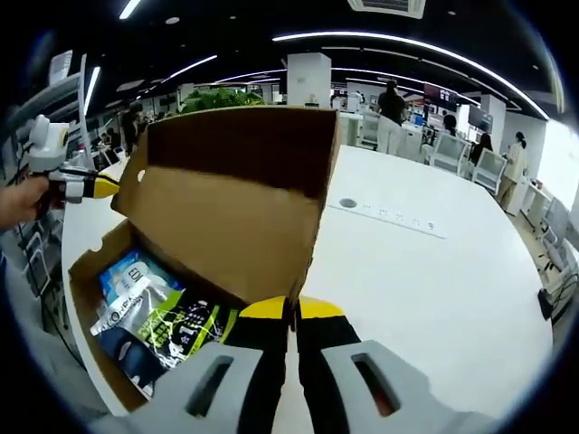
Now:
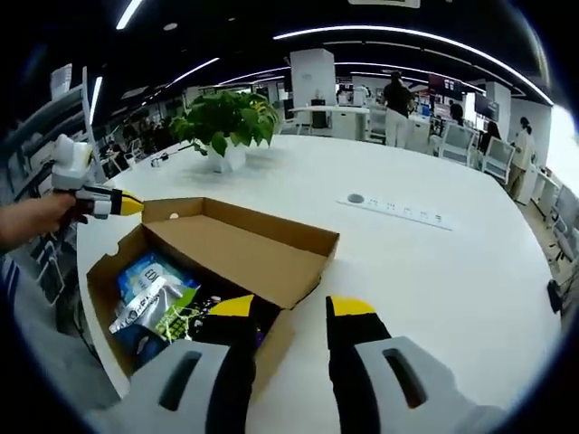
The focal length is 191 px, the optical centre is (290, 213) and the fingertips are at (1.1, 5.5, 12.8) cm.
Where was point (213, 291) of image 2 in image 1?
[199, 295]
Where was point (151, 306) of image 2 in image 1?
[134, 308]
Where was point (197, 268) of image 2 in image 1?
[182, 270]
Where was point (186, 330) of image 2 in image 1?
[170, 336]
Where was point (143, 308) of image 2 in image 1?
[125, 310]
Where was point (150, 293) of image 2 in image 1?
[133, 294]
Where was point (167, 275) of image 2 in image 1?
[152, 275]
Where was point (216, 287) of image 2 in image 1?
[203, 291]
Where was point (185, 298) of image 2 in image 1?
[170, 302]
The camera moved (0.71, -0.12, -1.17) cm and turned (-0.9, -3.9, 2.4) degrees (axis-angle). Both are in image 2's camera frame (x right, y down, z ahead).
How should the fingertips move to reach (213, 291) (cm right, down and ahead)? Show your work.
In image 1: (199, 295)
Lens distortion: too large to triangulate
Depth ~ 19.3 cm
Right of the camera ~ -8.9 cm
Down from the camera ~ 8.9 cm
From the fingertips = (right, down, depth) - fingertips = (-8.9, 8.9, 19.3) - (1.1, 5.5, 12.8) = (-10.0, 3.4, 6.5) cm
Would the fingertips close on that exact spot? no
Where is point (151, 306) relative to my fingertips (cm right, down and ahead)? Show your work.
In image 1: (134, 308)
Lens distortion: too large to triangulate
Depth ~ 16.5 cm
Right of the camera ~ -16.8 cm
Down from the camera ~ 11.2 cm
From the fingertips = (right, down, depth) - fingertips = (-16.8, 11.2, 16.5) - (1.1, 5.5, 12.8) = (-17.9, 5.7, 3.7) cm
Would the fingertips close on that exact spot? no
